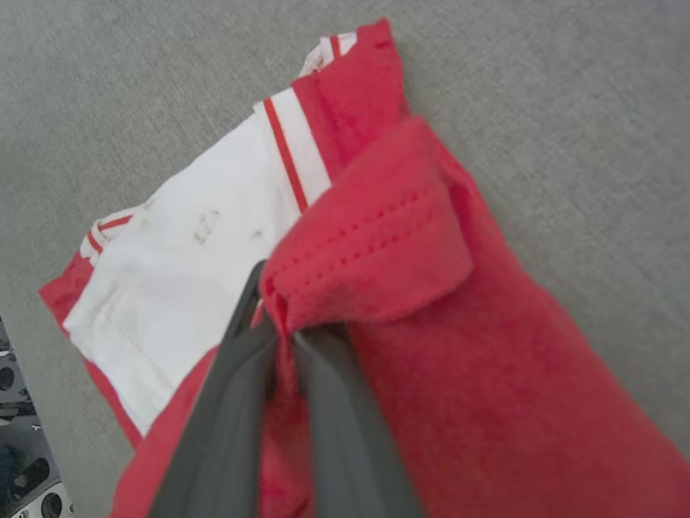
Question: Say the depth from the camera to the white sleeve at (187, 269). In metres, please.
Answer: 0.157 m.

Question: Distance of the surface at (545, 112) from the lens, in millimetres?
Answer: 168 mm.

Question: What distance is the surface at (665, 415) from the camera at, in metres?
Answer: 0.142 m.

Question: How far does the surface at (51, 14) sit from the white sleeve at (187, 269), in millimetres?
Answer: 213 mm.

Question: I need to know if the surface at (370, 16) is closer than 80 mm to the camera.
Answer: No.

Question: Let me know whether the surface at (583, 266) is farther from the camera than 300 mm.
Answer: No.

